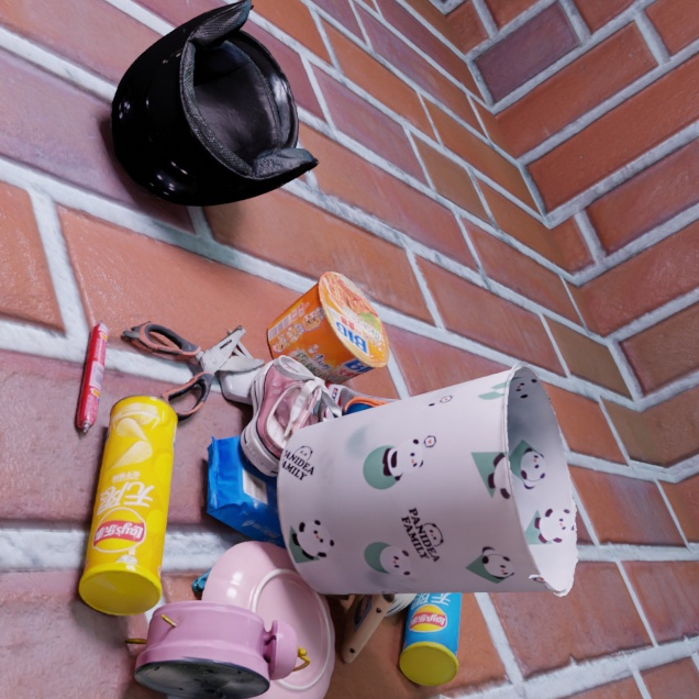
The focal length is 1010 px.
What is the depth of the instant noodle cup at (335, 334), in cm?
138.4
